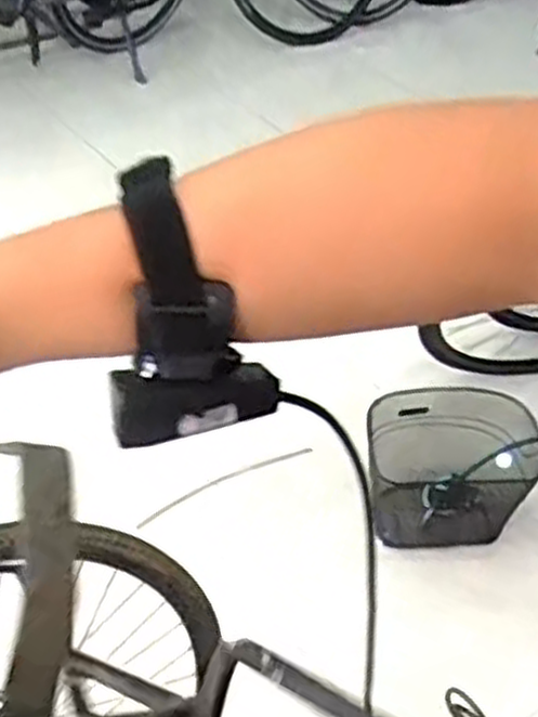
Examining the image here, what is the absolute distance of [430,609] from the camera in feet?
5.550

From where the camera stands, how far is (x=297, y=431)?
191.6 centimetres

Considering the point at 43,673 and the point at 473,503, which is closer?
the point at 43,673

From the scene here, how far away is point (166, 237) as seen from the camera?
1.032 ft

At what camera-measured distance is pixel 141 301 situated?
0.316 m

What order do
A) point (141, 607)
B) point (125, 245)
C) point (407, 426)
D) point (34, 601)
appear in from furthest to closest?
point (407, 426)
point (141, 607)
point (125, 245)
point (34, 601)

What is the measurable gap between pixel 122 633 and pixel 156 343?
38.09 inches

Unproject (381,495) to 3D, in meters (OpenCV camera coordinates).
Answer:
(0.238, 0.289, 1.813)

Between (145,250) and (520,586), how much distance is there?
1.603 m

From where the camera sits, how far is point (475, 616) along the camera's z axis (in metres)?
1.680

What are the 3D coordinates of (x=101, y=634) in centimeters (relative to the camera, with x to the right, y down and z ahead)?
(-23.6, 38.6, 118.8)

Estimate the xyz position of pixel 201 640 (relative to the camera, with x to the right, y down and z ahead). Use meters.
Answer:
(-0.097, 0.405, 1.217)

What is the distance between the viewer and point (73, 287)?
0.310 meters

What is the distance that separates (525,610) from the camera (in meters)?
1.693

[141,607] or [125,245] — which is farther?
[141,607]

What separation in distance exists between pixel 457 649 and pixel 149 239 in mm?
1545

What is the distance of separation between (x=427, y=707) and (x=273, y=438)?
2.135ft

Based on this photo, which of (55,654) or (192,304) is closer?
(55,654)

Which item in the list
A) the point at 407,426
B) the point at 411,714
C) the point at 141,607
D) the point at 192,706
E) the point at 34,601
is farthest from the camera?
the point at 407,426

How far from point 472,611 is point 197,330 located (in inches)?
59.75

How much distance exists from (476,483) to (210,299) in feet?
5.067

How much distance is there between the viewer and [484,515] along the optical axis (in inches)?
70.86

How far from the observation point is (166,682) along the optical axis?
1255 millimetres
